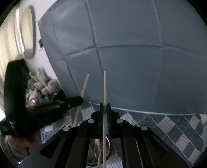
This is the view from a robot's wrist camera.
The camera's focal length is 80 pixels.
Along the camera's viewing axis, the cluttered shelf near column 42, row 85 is fifty-nine centimetres out.
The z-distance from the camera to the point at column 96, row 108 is forty-five centimetres.
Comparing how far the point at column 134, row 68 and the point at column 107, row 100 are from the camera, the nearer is the point at column 134, row 68.
